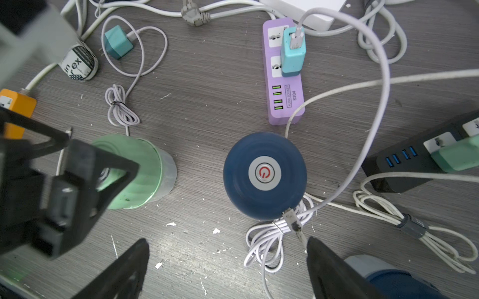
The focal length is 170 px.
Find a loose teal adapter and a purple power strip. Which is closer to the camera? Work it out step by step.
Loose teal adapter: pixel (117, 45), depth ≈ 31.6 cm
Purple power strip: pixel (285, 90), depth ≈ 25.0 cm
Comparison: 25.0 < 31.6
Closer to the camera: purple power strip
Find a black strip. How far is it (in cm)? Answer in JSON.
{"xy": [419, 160], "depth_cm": 20.8}
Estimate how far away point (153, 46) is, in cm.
34.3
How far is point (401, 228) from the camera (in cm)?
21.1
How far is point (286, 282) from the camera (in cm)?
23.3
